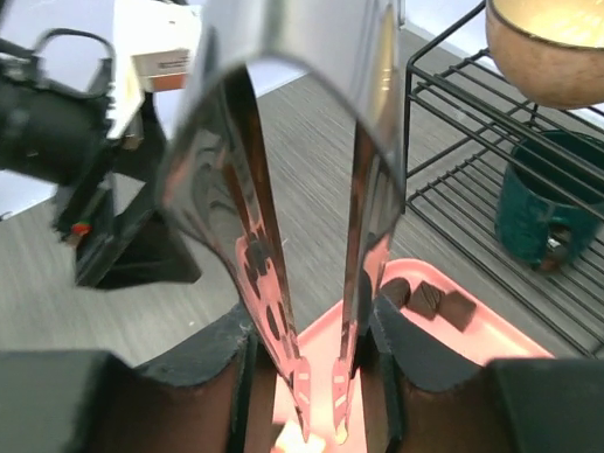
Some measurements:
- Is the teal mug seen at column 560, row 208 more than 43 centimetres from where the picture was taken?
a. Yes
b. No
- b. No
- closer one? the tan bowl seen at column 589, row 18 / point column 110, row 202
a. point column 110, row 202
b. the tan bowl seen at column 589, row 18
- a. point column 110, row 202
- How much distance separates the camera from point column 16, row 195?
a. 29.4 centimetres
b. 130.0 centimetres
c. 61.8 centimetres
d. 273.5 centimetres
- c. 61.8 centimetres
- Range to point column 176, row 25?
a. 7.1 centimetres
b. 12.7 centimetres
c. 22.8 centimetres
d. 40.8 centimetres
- c. 22.8 centimetres
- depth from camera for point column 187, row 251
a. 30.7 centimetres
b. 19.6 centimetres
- a. 30.7 centimetres
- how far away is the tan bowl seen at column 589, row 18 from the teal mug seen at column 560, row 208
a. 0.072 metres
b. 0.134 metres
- b. 0.134 metres
